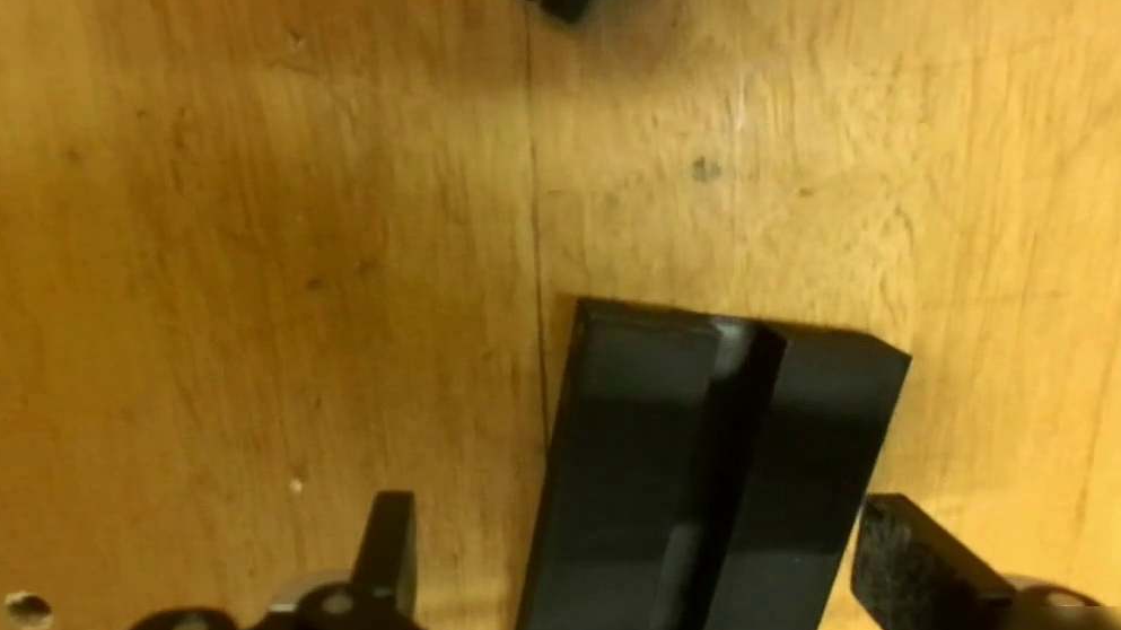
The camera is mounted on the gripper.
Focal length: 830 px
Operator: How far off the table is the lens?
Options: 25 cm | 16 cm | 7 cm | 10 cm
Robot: 16 cm
